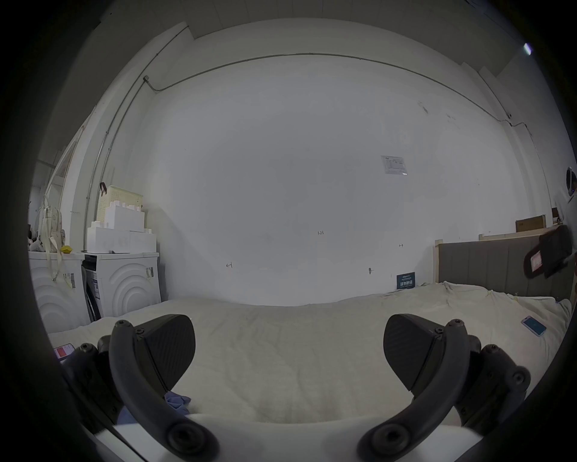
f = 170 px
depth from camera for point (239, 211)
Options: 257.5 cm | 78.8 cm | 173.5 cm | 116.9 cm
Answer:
116.9 cm
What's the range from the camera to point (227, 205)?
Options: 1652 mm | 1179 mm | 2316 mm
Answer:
1179 mm
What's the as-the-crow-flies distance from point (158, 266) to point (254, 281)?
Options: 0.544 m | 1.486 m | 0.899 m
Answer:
0.899 m
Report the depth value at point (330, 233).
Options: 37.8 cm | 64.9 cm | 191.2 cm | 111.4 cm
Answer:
111.4 cm
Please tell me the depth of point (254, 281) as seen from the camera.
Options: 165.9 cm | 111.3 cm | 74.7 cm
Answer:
111.3 cm
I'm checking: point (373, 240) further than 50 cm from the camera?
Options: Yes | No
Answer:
Yes
